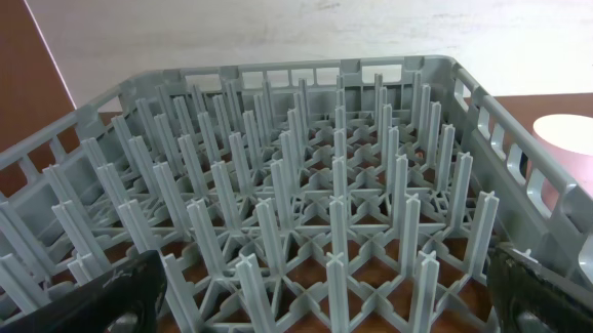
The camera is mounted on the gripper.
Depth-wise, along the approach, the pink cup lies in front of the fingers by 219 mm.
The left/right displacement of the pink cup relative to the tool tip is 253 mm right.
